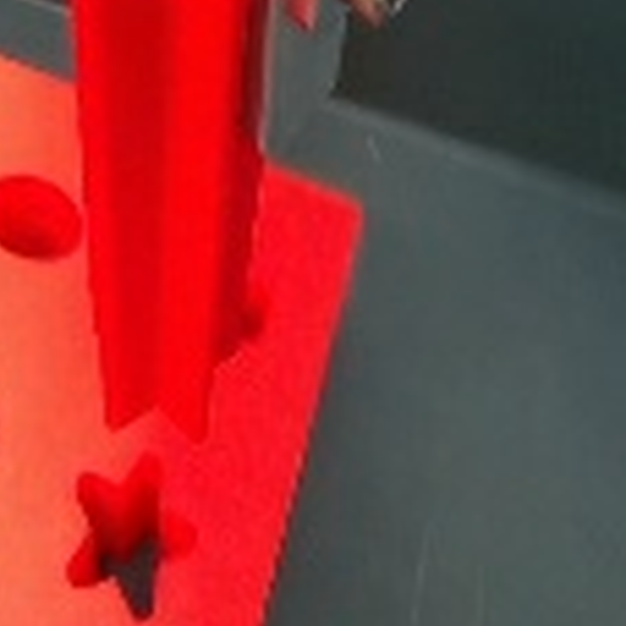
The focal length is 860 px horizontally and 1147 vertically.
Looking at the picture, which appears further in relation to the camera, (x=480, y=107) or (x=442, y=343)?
(x=480, y=107)

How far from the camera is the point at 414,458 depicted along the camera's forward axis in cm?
33.1

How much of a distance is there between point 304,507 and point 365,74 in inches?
5.97

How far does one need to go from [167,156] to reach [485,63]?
0.257 meters

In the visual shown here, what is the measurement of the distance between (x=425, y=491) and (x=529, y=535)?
38 millimetres

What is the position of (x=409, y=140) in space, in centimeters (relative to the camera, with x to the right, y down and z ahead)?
(4.2, -5.9, 39.5)

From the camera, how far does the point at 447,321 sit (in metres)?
0.358

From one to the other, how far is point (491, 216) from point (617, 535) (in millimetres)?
109

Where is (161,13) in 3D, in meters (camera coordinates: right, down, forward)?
(-0.022, -0.033, 0.121)

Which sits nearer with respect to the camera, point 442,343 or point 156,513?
point 156,513

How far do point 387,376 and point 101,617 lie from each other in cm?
14.3

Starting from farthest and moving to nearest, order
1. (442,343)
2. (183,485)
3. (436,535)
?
(442,343)
(436,535)
(183,485)

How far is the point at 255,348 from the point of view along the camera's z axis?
282mm

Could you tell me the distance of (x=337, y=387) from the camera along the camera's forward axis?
33.8 cm

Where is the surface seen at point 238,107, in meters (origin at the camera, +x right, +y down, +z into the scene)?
(-0.011, -0.024, 0.130)

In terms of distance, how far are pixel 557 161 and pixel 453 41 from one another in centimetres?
6.4

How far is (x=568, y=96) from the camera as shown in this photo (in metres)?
0.373

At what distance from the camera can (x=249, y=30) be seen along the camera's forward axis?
0.120 m

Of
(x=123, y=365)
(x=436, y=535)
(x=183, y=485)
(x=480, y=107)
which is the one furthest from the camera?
(x=480, y=107)

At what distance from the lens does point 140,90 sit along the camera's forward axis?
0.128 metres

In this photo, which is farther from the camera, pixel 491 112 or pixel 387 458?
pixel 491 112

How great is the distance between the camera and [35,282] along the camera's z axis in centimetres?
27.8

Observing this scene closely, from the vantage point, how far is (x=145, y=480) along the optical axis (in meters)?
0.267
